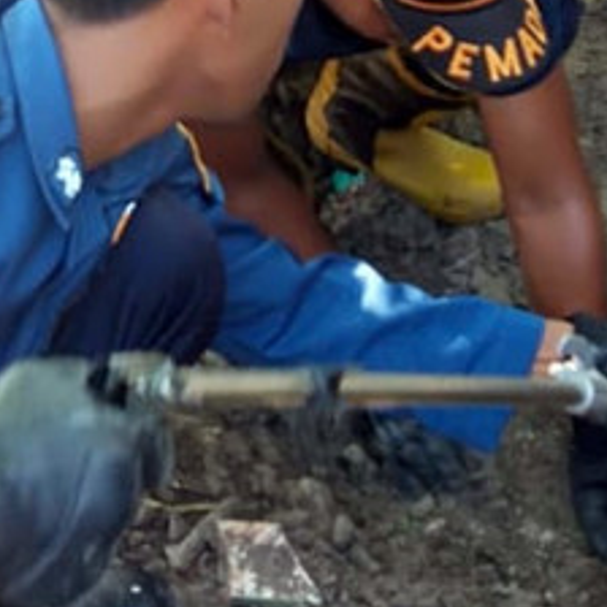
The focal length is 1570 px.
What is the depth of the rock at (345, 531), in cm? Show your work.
Endpoints: (341, 512), (341, 550)
Actual span: about 5.5 cm
Apparent span = 550 - 512 = 38 px
Distance = focal length * actual span / apparent span = 1570 * 5.5 / 38 = 227.2 cm
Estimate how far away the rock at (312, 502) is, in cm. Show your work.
Endpoints: (292, 483), (334, 515)
Actual span: about 7.7 cm
Apparent span = sqrt((334 - 292)^2 + (515 - 483)^2) = 53 px
Distance = focal length * actual span / apparent span = 1570 * 7.7 / 53 = 228.1 cm
